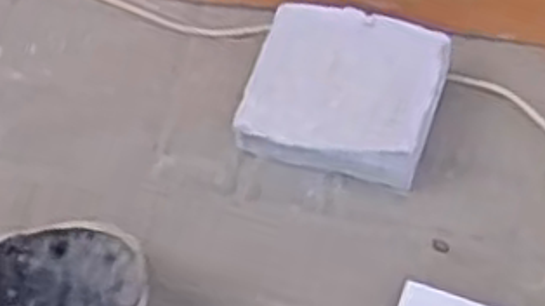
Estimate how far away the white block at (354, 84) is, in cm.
121.0
